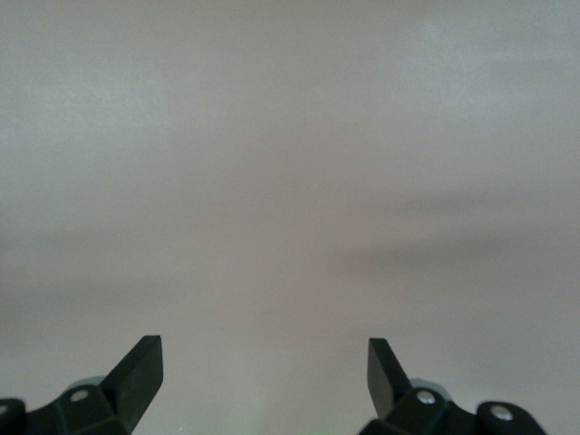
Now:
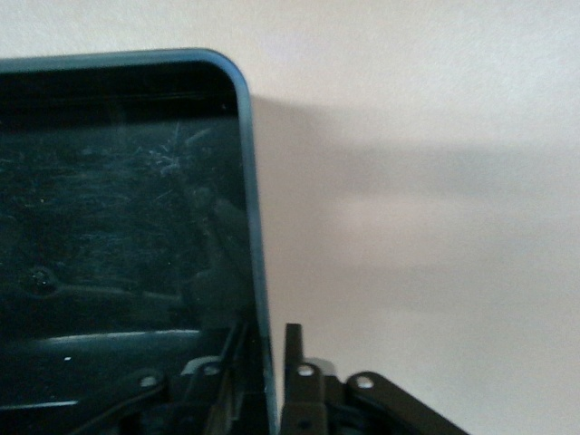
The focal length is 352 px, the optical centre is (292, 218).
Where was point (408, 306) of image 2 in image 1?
[356, 208]
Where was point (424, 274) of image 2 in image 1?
[361, 191]
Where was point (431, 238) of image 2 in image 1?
[361, 174]
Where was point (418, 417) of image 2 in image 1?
on the gripper
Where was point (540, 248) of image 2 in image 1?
[411, 173]
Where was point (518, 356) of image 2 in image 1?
[415, 228]
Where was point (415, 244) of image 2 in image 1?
[354, 178]
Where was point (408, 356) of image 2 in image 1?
[361, 234]
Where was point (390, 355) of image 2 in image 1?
[353, 234]
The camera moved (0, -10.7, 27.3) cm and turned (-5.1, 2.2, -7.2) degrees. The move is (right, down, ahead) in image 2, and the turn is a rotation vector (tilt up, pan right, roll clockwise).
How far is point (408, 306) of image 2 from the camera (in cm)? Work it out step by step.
Match in image 1: (356, 208)
Lens distortion: small
With the camera's turn undone = (356, 208) rotated by (5.1, -2.2, 7.2) degrees = (345, 184)
Shift in y = 184 - 306 = -122 px
Pixels from centre = 184 - 218 = -34 px
Depth = (focal length * move down - pixels from centre * move ahead) / shift = (352 * (-10.7) - (-34) * 27.3) / (-122) = (-3766.4 - (-928.2)) / (-122) = -2838.2 / (-122) = 23.3 cm
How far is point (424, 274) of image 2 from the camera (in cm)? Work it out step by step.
Match in image 1: (361, 191)
Lens distortion: small
With the camera's turn undone = (361, 191) rotated by (5.1, -2.2, 7.2) degrees = (352, 168)
Shift in y = 168 - 274 = -106 px
Pixels from centre = 168 - 218 = -50 px
Depth = (focal length * move down - pixels from centre * move ahead) / shift = (352 * (-10.7) - (-50) * 27.3) / (-106) = (-3766.4 - (-1365)) / (-106) = -2401.4 / (-106) = 22.7 cm
